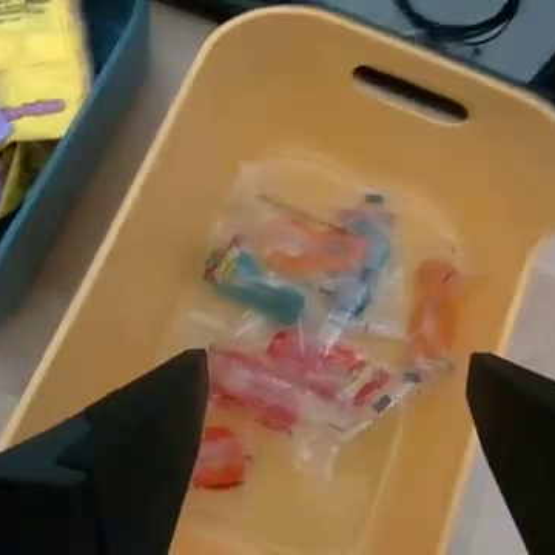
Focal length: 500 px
1. State whether the yellow bin located at (523, 232) appears left or right of the gripper.
right
2. How much further along its pointing direction must the tool tip go to reach the level of the yellow bin located at (523, 232) (cm)?
9.0 centimeters
3. Gripper-frame vertical error to the yellow bin located at (523, 232) (cm)?
0.7 centimeters up
